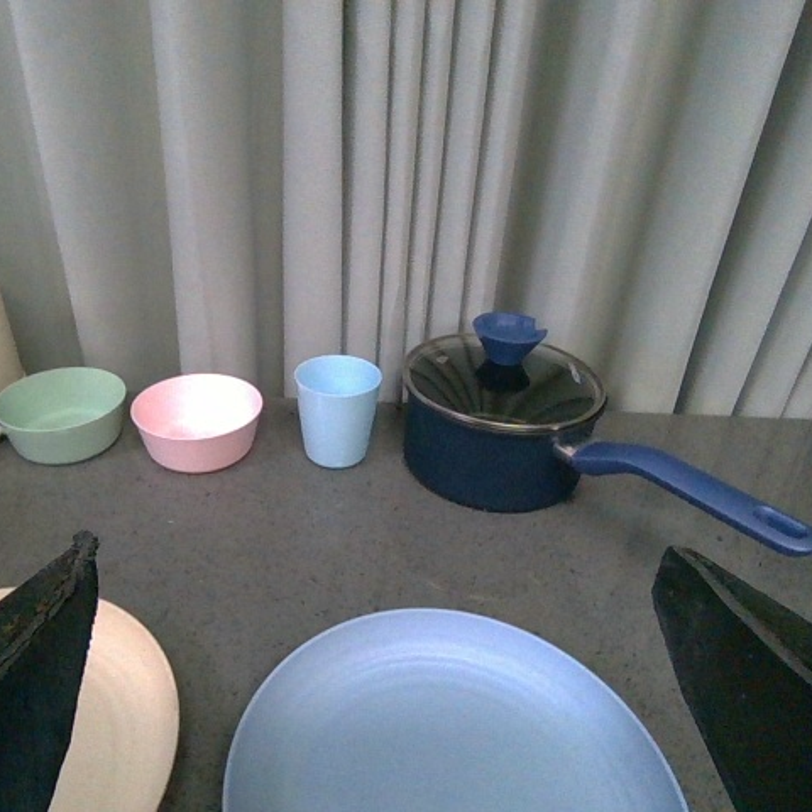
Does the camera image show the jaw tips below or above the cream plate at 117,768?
above
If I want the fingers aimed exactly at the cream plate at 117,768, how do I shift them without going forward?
0.110 meters to the left, then 0.259 meters down
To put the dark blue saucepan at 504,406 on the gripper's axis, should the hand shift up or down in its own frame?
down
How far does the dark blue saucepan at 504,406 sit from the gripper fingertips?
0.447 meters
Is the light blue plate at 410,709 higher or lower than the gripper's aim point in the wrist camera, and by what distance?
0.268 meters down
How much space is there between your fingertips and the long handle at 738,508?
0.403 meters
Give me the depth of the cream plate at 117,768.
0.342 meters
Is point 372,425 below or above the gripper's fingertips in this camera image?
above
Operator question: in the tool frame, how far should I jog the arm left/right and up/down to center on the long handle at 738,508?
0.252 meters to the right, then 0.187 meters down
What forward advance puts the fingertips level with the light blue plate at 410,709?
0.171 meters
